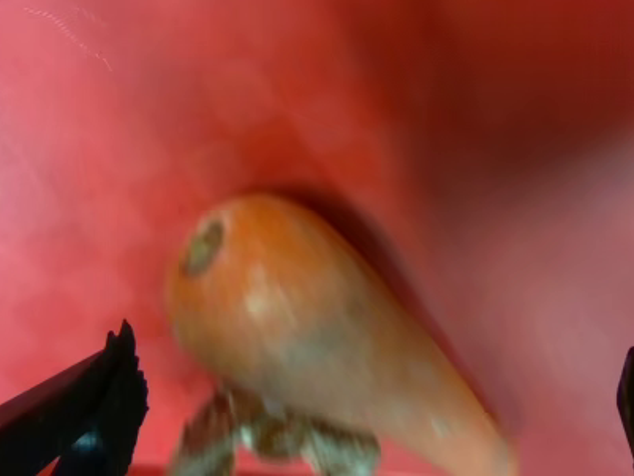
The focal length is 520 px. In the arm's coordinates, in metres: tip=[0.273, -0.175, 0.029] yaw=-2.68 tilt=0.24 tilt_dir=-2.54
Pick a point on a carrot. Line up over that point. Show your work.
Carrot: at (291, 320)
Spot straight below the gripper: (361, 326)
Offset right in the image: about -0.014 m
Offset up in the image: about 0.007 m
Image right, in the arm's axes = (cos(yaw), sin(yaw)) = (cos(-2.68), sin(-2.68)) = (-0.895, -0.445)
Image up, in the arm's axes = (-sin(yaw), cos(yaw)) = (0.445, -0.895)
Move = offset right * image right + offset up * image up = -0.014 * (-0.895, -0.445) + 0.007 * (0.445, -0.895) = (0.016, 0.000) m
New position = tip + move = (0.273, -0.175) + (0.016, 0.000) = (0.289, -0.175) m
Length of the move = sqrt(0.016^2 + 0.000^2) = 0.016 m
Lined up already (within 0.02 m)? 0.016 < 0.02, so yes
